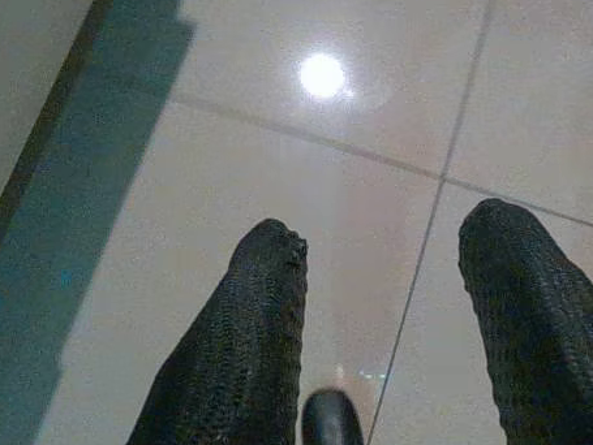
what is distance of the surface at <297, 177> to the camera
Maybe 65.9 cm.

From where the camera sits, does the surface at <18, 154> lie nearer than the surface at <235, 142>? Yes or no?
yes

Is the gap between the camera and the surface at <107, 245> smaller than 38 cm? Yes or no?
no

Compare the surface at <531, 0> with the surface at <589, 319>: which one is closer to the camera?
That's the surface at <589, 319>.

Could you estimate how far the surface at <412, 431> is from the camera?
It's 59.2 cm away.

